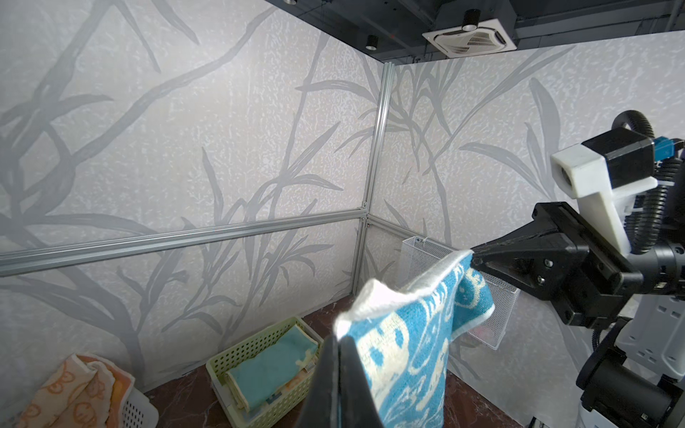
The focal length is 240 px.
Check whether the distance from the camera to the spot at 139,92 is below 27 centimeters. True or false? False
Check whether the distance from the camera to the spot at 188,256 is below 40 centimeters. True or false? False
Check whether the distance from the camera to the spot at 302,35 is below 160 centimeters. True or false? True
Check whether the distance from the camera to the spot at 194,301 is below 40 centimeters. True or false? False
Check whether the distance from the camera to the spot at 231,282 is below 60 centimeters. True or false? False
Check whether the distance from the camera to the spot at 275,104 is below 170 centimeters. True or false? True
